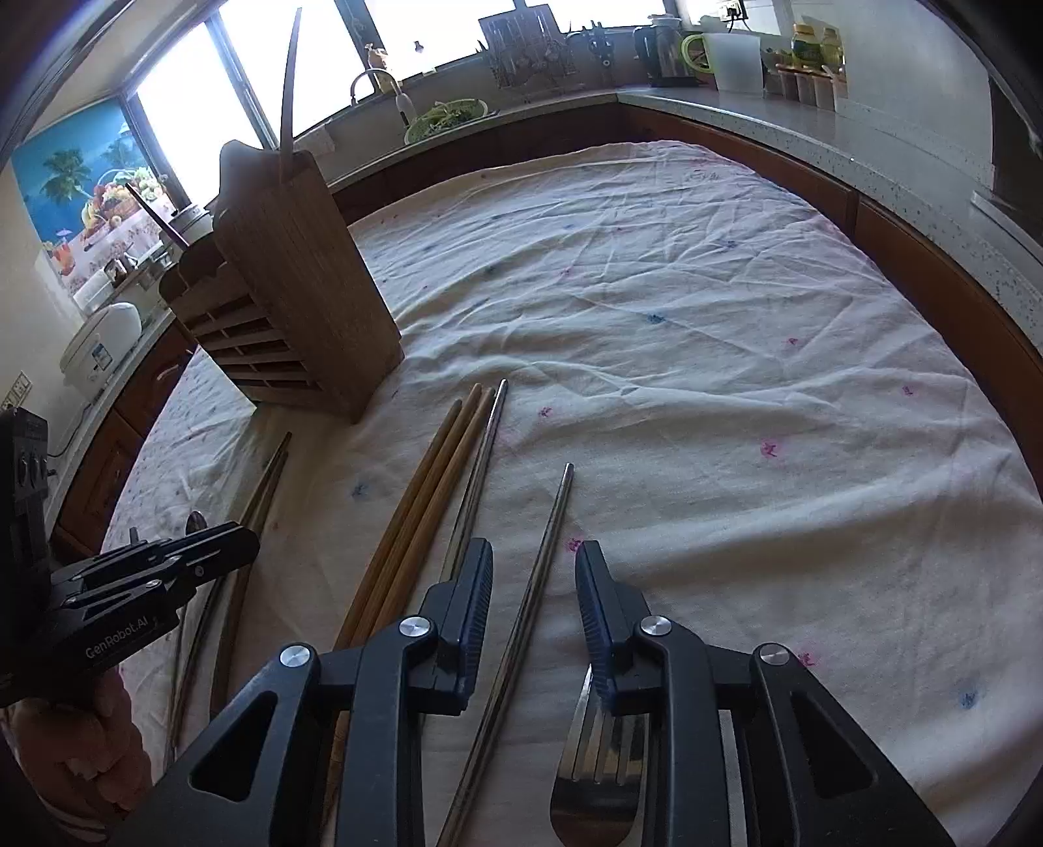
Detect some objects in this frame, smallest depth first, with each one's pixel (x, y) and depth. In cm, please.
- wooden chopstick: [223, 677]; 13.1 cm
- wooden chopstick: [375, 602]; 13.9 cm
- wooden chopstick: [403, 586]; 14.1 cm
- wooden chopstick: [378, 560]; 15.0 cm
- wooden utensil holder: [281, 295]; 15.4 cm
- green vegetable bowl: [442, 117]; 101.2 cm

